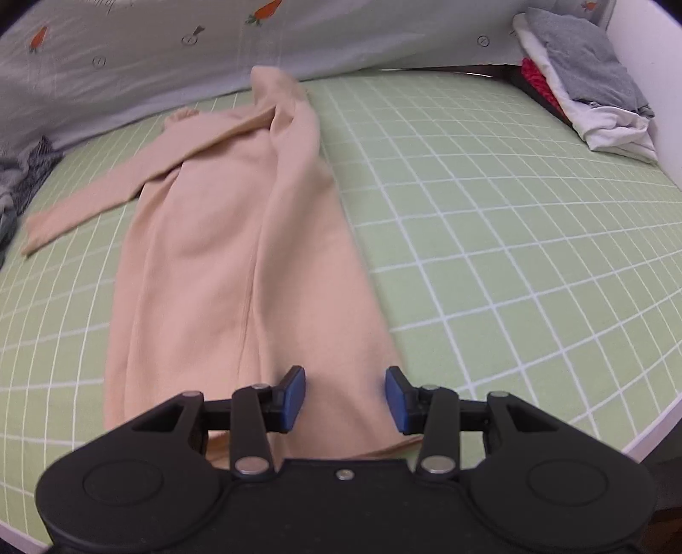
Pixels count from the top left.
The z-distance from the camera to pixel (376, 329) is 19 cm.
